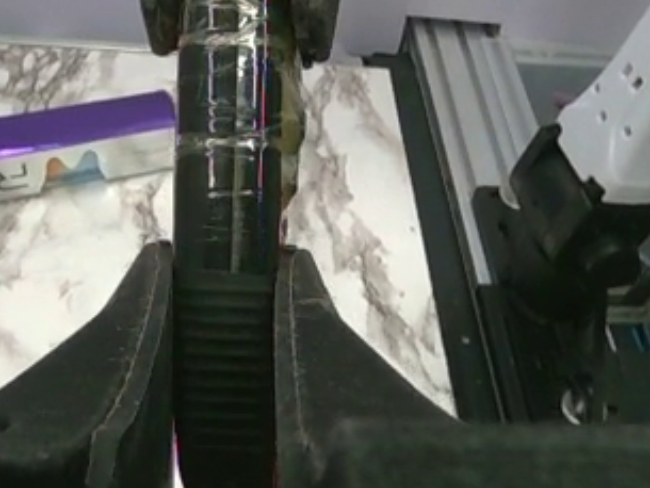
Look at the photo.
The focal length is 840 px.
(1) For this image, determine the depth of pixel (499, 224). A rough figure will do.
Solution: Approx. 64 centimetres
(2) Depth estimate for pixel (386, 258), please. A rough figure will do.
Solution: Approx. 63 centimetres
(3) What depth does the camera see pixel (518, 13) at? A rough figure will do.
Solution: Approx. 80 centimetres
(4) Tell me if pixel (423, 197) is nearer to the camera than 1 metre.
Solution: Yes
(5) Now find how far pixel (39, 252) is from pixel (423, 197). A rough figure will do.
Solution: Approx. 30 centimetres
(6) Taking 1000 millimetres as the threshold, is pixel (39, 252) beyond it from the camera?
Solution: No
